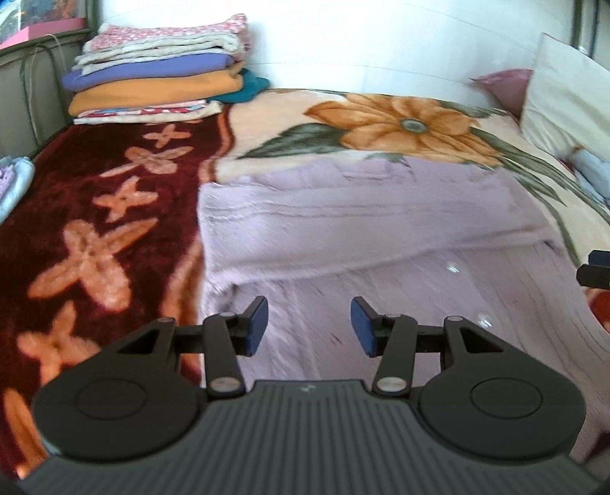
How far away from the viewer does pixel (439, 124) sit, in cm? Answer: 65.8 centimetres from the camera.
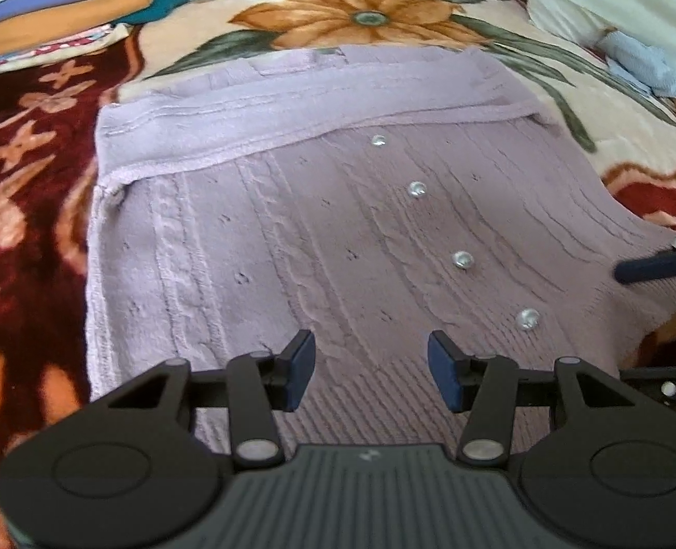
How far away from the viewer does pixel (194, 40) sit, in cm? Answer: 54.3 centimetres from the camera.
